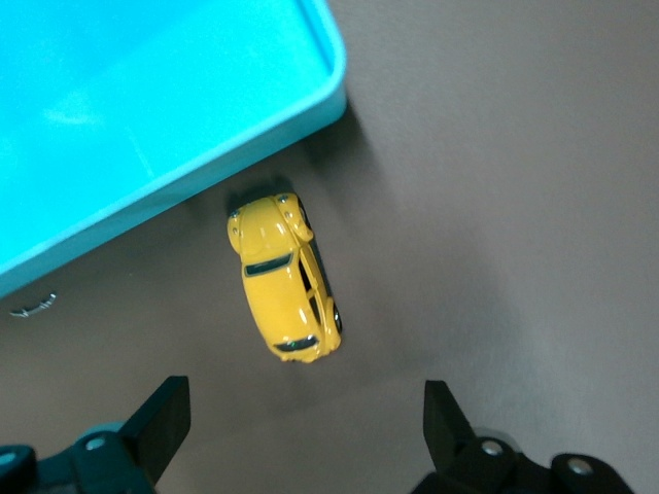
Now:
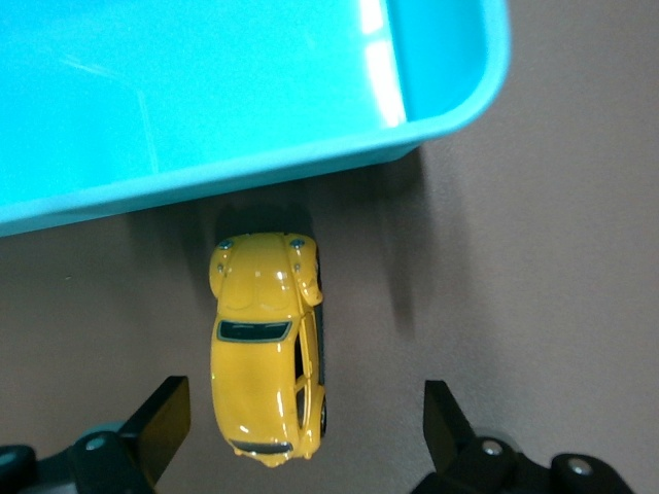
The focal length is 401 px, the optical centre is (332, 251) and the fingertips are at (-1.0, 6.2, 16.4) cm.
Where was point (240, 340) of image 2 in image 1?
[261, 272]
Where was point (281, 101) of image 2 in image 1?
[237, 99]
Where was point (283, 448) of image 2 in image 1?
[311, 341]
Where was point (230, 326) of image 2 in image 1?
[252, 267]
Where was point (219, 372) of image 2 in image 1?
[253, 298]
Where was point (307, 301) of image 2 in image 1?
[301, 237]
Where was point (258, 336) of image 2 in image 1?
[273, 266]
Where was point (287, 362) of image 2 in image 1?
[296, 278]
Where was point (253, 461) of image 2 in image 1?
[296, 363]
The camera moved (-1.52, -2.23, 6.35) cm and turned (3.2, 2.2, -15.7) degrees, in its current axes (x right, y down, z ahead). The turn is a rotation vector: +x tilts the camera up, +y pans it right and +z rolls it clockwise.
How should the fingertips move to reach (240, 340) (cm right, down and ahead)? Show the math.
Match in image 1: (261, 272)
Lens distortion: small
Without the rotation = (261, 272) rotated by (-3.2, -2.2, 15.7) degrees = (239, 272)
Shift in y = 272 - 340 = -68 px
Pixels from centre = 272 - 251 = 21 px
Depth = (focal length × move down - pixels from centre × move ahead) / shift = (401 × (-2.23) - 21 × 6.35) / (-68) = (-894.23 - 133.35) / (-68) = -1027.58 / (-68) = 15.1 cm
Right of the camera = (x - centre x) × depth / focal length = (240 - 332) × 15.1 / 401 = -3.5 cm
Down from the camera = (y - centre y) × depth / focal length = (340 - 251) × 15.1 / 401 = 3.4 cm
Offset = (right, down, depth) - fingertips = (-3.5, 3.4, 15.1) - (-1.0, 6.2, 16.4) = (-2.5, -2.8, -1.3) cm
Between the fingers? no
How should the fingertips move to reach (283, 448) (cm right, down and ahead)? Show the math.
Match in image 1: (311, 341)
Lens distortion: small
Without the rotation = (311, 341) rotated by (-3.2, -2.2, 15.7) degrees = (268, 354)
Shift in y = 354 - 448 = -94 px
Pixels from centre = 354 - 251 = 103 px
Depth = (focal length × move down - pixels from centre × move ahead) / shift = (401 × (-2.23) - 103 × 6.35) / (-94) = (-894.23 - 654.05) / (-94) = -1548.28 / (-94) = 16.5 cm
Right of the camera = (x - centre x) × depth / focal length = (283 - 332) × 16.5 / 401 = -2.0 cm
Down from the camera = (y - centre y) × depth / focal length = (448 - 251) × 16.5 / 401 = 8.1 cm
Offset = (right, down, depth) - fingertips = (-2.0, 8.1, 16.5) - (-1.0, 6.2, 16.4) = (-1.0, 1.9, 0.1) cm
Between the fingers? no
